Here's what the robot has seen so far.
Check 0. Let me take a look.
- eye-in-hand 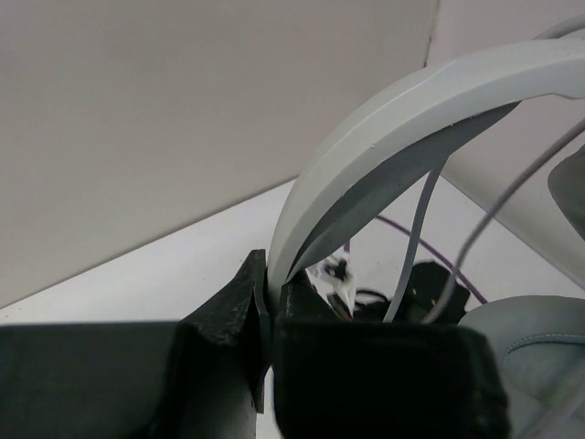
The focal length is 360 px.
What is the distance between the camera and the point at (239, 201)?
That's 0.835 m.
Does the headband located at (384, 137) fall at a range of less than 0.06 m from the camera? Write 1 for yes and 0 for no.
0
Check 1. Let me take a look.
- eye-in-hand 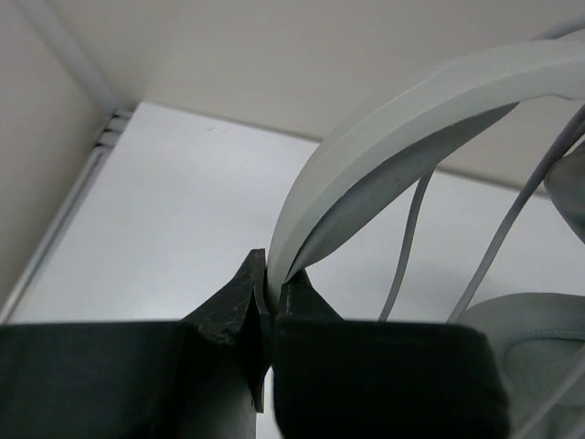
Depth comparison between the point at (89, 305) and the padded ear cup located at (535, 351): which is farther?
The point at (89, 305) is the farther one.
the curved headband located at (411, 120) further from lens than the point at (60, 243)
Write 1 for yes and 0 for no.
0
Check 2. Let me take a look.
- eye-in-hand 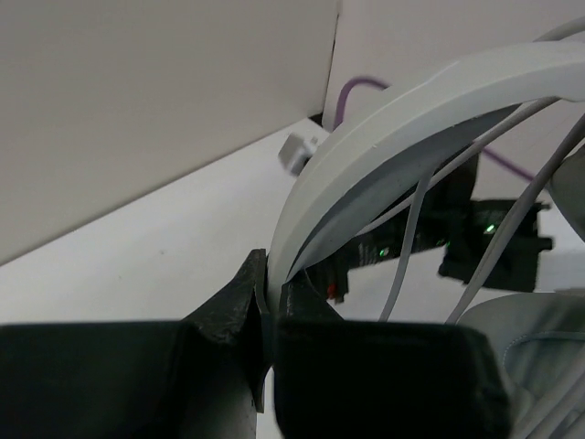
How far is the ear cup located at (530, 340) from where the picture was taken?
Roughly 0.169 m from the viewpoint.
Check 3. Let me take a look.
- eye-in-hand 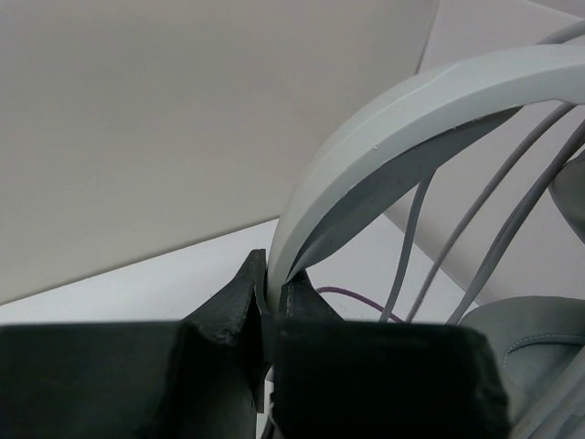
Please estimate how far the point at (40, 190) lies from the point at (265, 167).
~0.405 m
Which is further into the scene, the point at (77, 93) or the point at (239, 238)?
The point at (239, 238), by depth.
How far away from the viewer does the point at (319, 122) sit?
Estimated at 0.765 m.
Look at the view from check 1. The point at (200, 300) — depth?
It's roughly 0.465 m from the lens.
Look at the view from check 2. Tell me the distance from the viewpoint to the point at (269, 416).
Around 0.504 m.
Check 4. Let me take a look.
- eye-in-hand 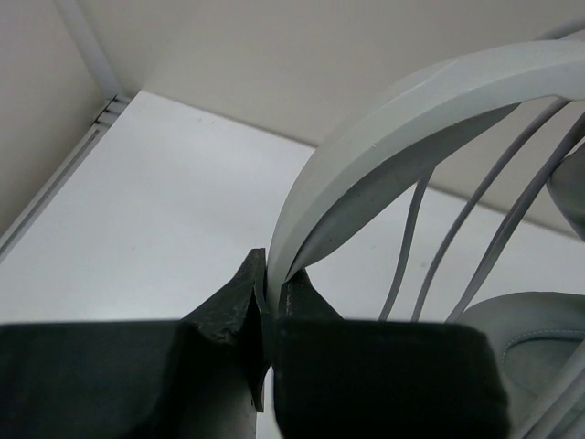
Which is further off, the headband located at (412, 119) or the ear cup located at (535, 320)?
The ear cup.
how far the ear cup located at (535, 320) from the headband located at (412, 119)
Somewhere around 0.149 m.
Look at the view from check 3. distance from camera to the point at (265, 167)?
The camera is 0.772 m from the point at (265, 167).
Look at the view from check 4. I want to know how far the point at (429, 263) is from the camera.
Roughly 0.552 m.
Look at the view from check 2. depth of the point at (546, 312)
That's 0.174 m.
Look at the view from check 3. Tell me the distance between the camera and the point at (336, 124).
Approximately 0.797 m.
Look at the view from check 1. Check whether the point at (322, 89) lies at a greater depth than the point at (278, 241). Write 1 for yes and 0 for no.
1
